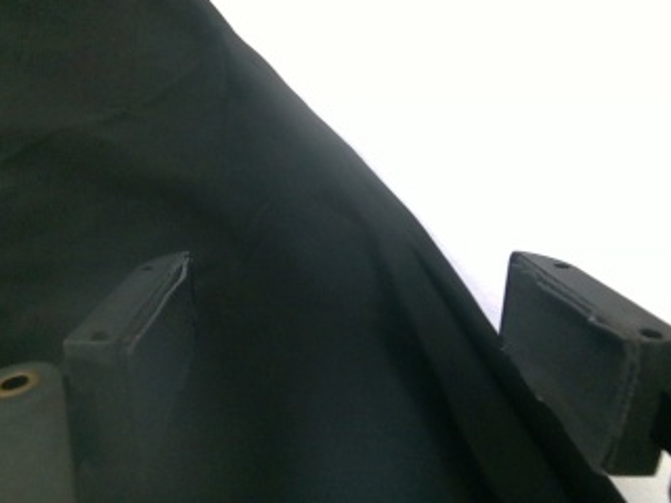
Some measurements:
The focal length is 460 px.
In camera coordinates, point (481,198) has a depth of seventeen centimetres.
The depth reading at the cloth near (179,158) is nineteen centimetres.
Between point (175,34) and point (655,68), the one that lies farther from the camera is point (175,34).
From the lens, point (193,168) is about nineteen centimetres away.
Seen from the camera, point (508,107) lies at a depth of nineteen centimetres.
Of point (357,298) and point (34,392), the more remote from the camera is point (357,298).
